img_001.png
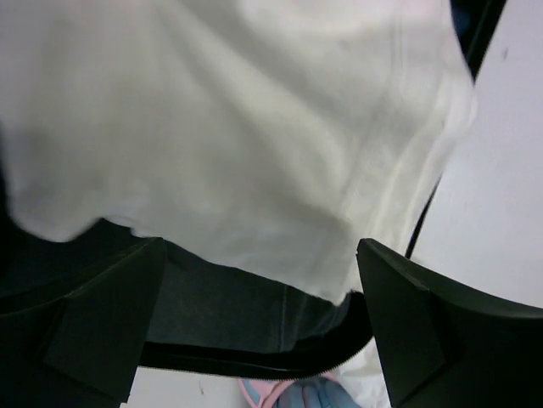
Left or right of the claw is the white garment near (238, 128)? Left, as far as I can tell.
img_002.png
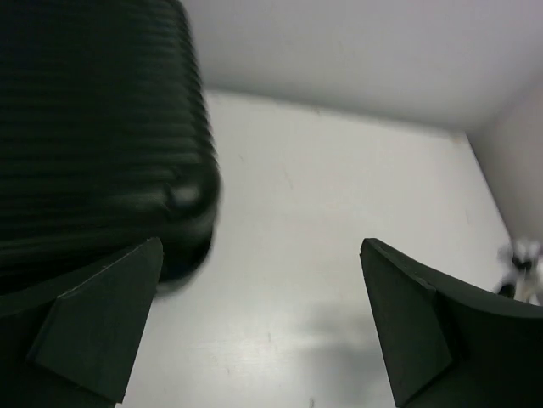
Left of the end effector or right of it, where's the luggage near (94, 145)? For the luggage near (94, 145), it's left.
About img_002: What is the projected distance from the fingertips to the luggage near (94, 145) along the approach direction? Close to 17.3 cm.
